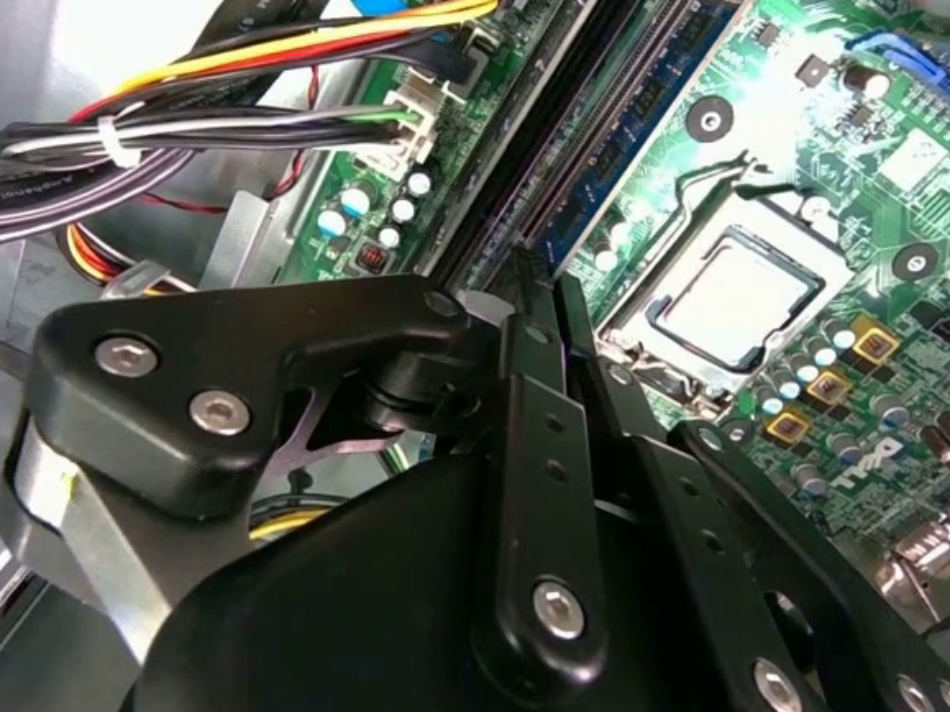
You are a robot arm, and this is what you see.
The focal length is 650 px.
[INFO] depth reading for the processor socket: 18 centimetres
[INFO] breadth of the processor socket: 6 centimetres
